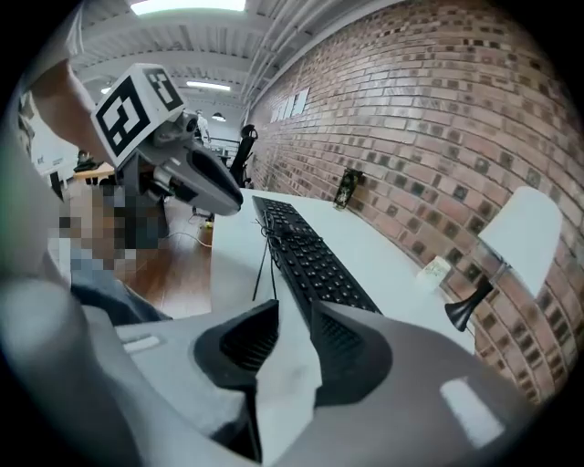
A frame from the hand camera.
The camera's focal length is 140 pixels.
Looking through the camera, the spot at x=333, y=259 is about 258 mm away.
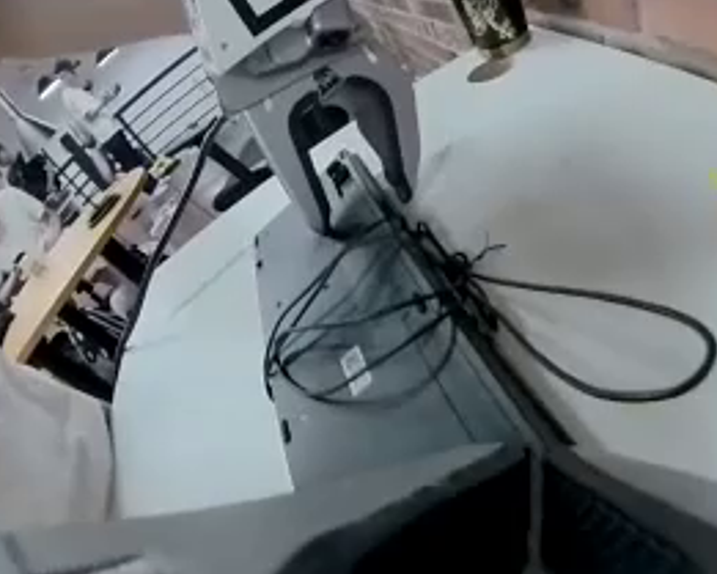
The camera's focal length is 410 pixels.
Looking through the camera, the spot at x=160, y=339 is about 458 mm away.
